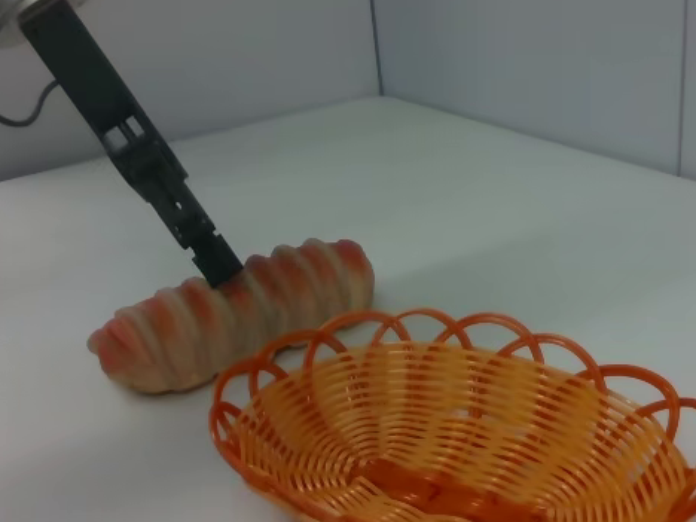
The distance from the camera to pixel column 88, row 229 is 66.5 cm.
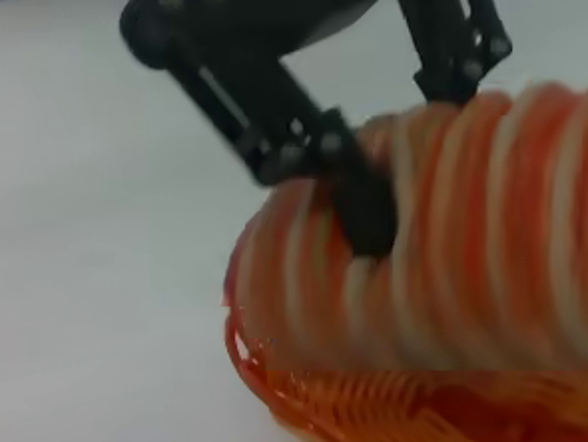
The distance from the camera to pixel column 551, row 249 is 23.8 cm.
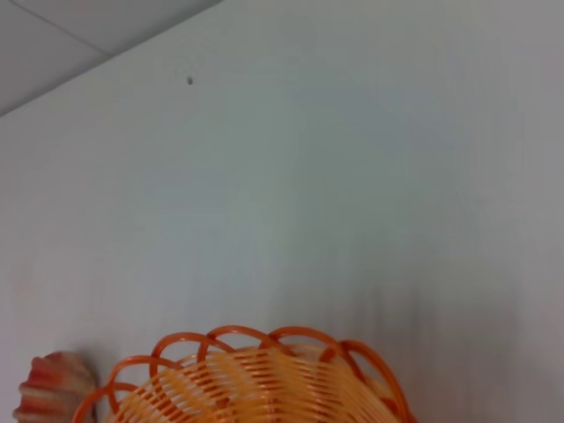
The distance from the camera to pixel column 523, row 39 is 24.4 cm.
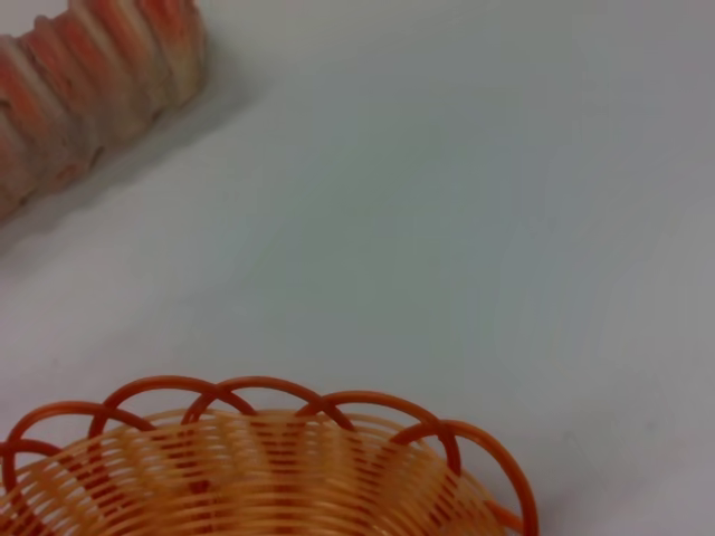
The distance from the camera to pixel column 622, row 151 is 26.6 cm.
